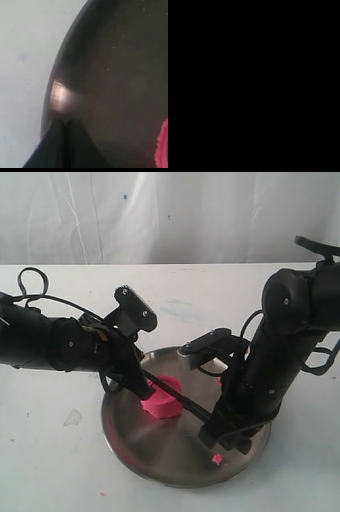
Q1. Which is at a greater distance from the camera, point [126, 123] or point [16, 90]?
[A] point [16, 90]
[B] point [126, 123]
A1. A

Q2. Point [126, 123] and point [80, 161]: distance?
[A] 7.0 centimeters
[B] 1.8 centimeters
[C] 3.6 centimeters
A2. A

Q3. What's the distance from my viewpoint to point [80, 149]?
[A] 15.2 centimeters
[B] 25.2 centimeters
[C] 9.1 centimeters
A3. C

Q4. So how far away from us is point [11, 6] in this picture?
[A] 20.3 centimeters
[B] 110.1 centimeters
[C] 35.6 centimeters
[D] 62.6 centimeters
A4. A

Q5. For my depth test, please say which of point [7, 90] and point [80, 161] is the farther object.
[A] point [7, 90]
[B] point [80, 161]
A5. A

